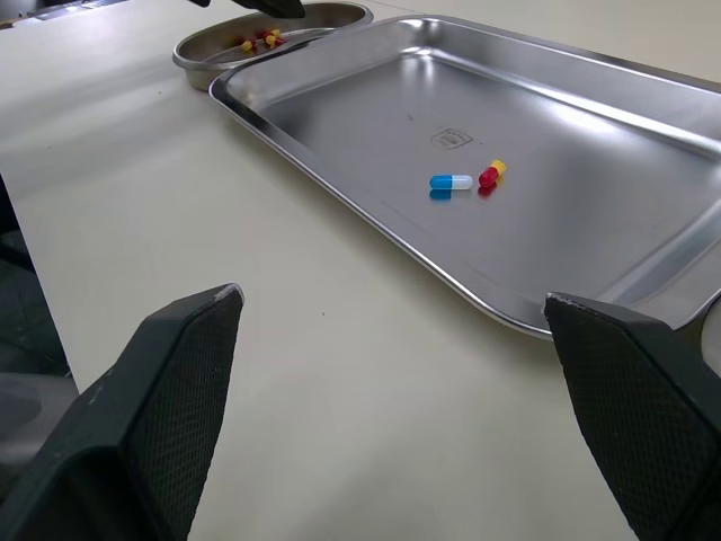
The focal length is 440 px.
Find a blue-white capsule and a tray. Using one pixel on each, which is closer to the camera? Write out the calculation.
Blue-white capsule: at (439, 180), depth: about 22.2 cm
Tray: at (626, 126), depth: about 25.7 cm
Compare the depths: 22.2 < 25.7
Closer to the camera: blue-white capsule
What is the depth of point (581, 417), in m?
0.09
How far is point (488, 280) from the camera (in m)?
0.15
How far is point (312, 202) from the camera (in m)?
0.23
